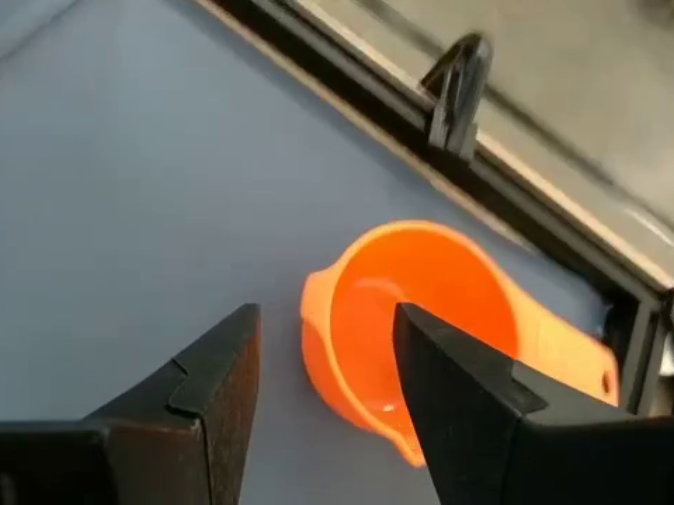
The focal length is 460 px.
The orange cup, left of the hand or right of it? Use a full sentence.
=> To grasp the orange cup, the jaws have to slide right.
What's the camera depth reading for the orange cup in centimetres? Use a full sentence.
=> From the lens, the orange cup is about 22.2 centimeters away.
